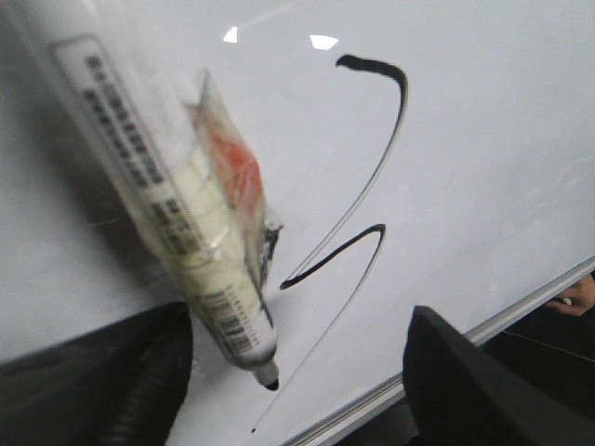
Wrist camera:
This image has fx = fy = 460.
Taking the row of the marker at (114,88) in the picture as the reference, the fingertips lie below it.
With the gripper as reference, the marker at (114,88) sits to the left.
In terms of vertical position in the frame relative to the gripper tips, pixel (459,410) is further down.
